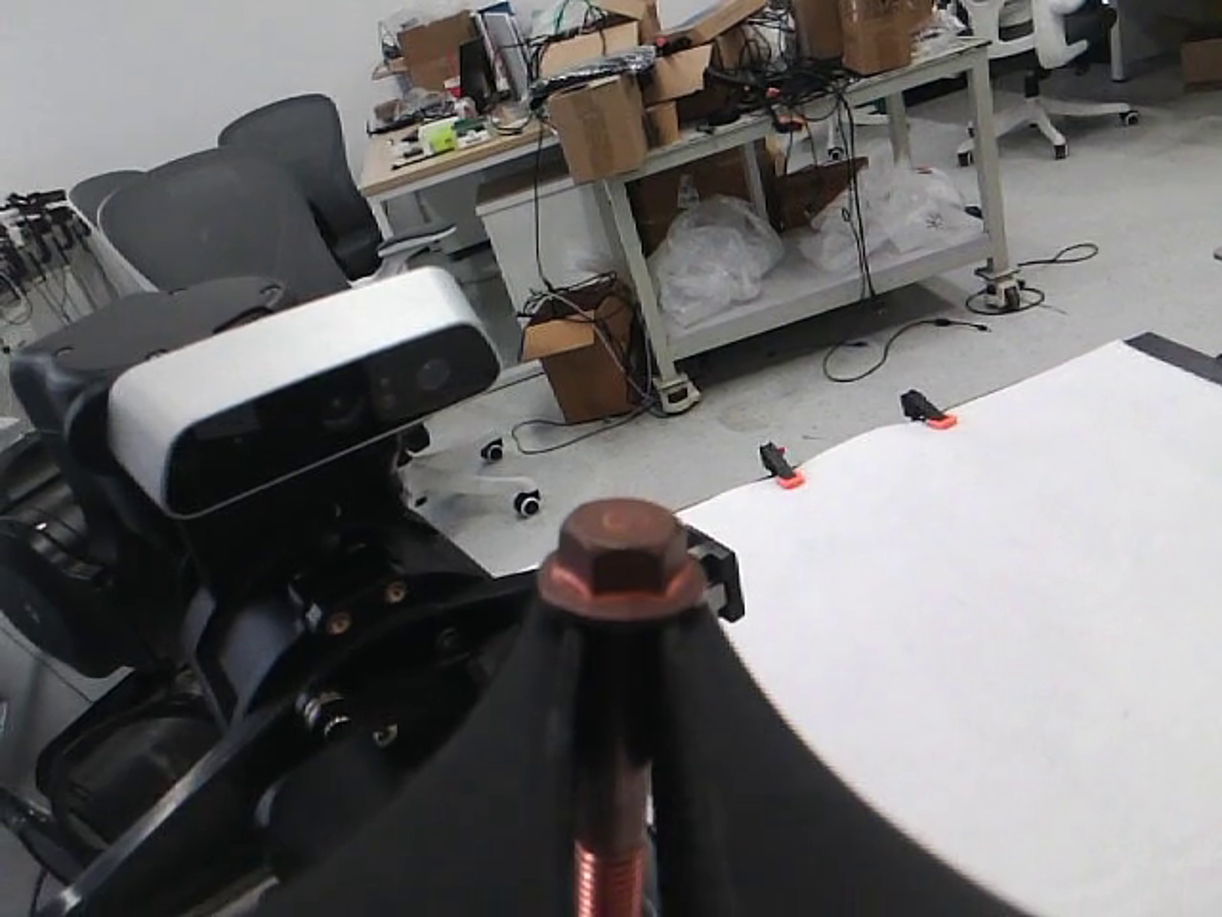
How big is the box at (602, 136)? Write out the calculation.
True size ~ 22.6 cm
Edge pixels: (590, 83), (612, 174)
Size in the image = sqrt((612 - 590)**2 + (174 - 83)**2) = 94 px
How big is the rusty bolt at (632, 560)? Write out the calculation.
True size ~ 1.8 cm
Edge pixels: (547, 560), (694, 560)
Size in the image = 694 - 547 = 147 px
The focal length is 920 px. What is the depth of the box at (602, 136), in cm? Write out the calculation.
Distance = focal length * true size / size in the image = 920 * 22.6 / 94 = 221.2 cm
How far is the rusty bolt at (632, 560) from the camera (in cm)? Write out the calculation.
Distance = focal length * true size / size in the image = 920 * 1.8 / 147 = 11.3 cm
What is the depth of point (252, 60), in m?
4.28
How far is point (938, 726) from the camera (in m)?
0.49
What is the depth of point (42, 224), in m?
4.36
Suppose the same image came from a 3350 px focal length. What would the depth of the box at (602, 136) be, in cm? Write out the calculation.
Distance = focal length * true size / size in the image = 3350 * 22.6 / 94 = 805.4 cm
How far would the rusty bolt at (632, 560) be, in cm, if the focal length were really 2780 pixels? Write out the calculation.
Distance = focal length * true size / size in the image = 2780 * 1.8 / 147 = 34.0 cm
